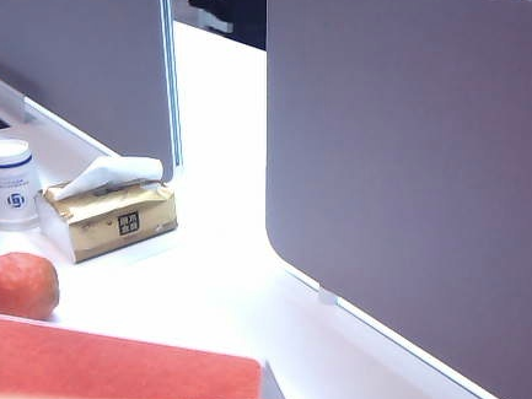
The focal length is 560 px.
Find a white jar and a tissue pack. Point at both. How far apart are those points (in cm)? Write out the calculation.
White jar: pixel (9, 165), depth ≈ 67.2 cm
Tissue pack: pixel (93, 222), depth ≈ 64.4 cm
Offset across the image ≈ 13.3 cm
Depth offset = 67.2 - 64.4 = 2.8 cm
Distance = sqrt(offset across the image^2 + depth offset^2) = sqrt(13.3^2 + 2.8^2) = 13.6 cm
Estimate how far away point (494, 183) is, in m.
0.418
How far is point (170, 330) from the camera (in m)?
0.566
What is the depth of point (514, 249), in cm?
42.6
